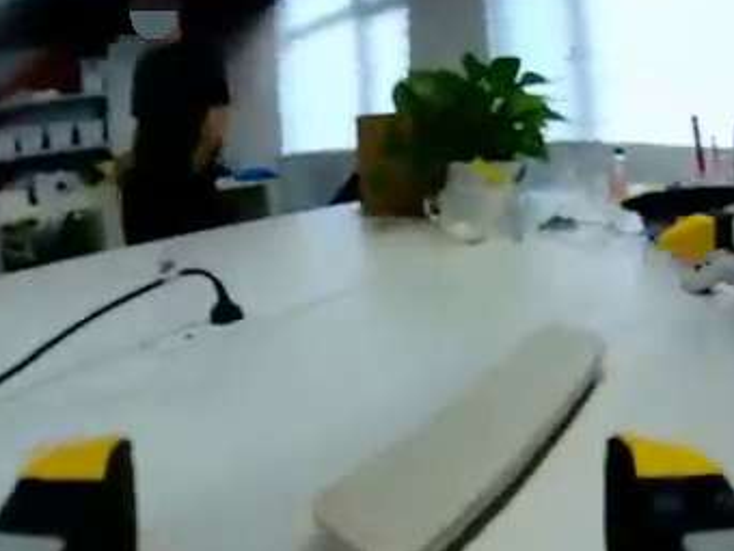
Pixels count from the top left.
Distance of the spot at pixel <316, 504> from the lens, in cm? 17.6 centimetres.
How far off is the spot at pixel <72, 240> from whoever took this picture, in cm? 292.2 centimetres.
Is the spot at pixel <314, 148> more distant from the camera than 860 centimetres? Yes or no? No.
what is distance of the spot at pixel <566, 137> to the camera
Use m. 2.339 metres.
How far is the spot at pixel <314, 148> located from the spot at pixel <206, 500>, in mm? 3894 millimetres.
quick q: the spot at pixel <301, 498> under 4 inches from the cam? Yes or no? No.
